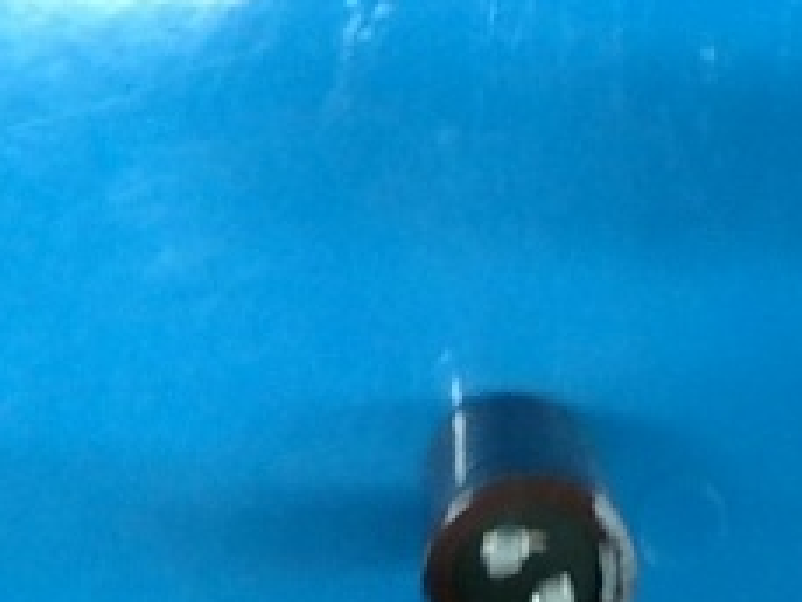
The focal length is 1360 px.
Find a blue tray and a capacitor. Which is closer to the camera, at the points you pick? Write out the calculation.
Blue tray: at (75, 33), depth: about 21.9 cm
Capacitor: at (527, 572), depth: about 18.8 cm
Compare the depths: 18.8 < 21.9
Closer: capacitor
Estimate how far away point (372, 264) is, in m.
0.227
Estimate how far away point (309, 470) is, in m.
0.232
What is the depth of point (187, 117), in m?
0.222
